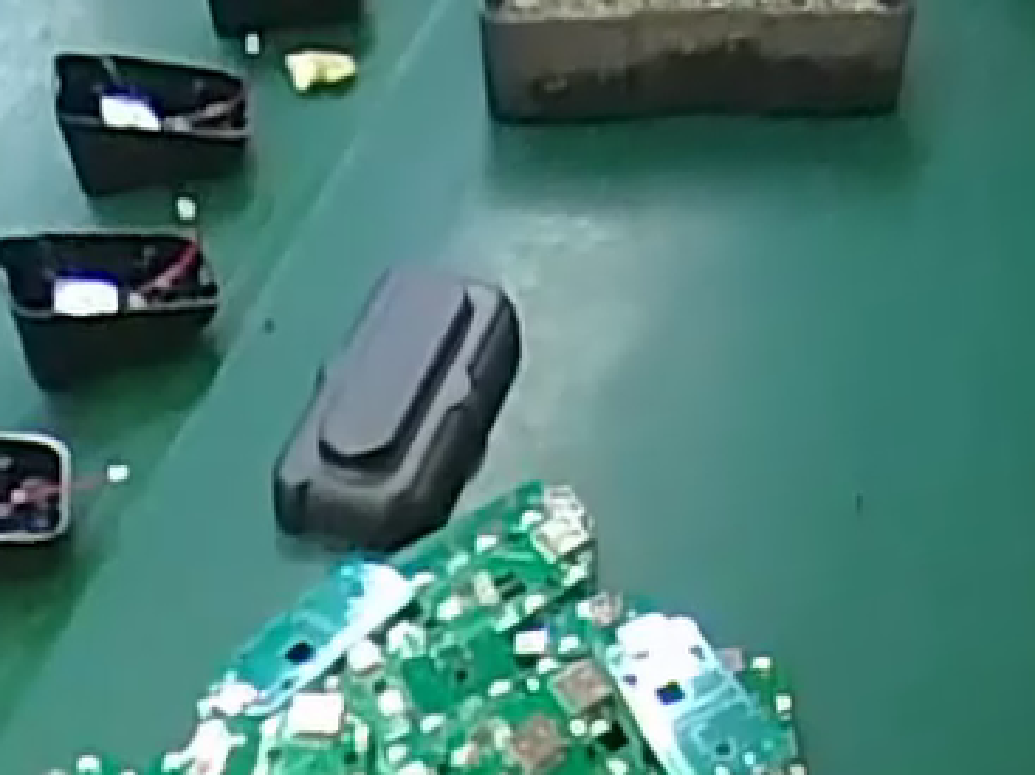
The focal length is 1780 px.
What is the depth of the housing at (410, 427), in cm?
56.2
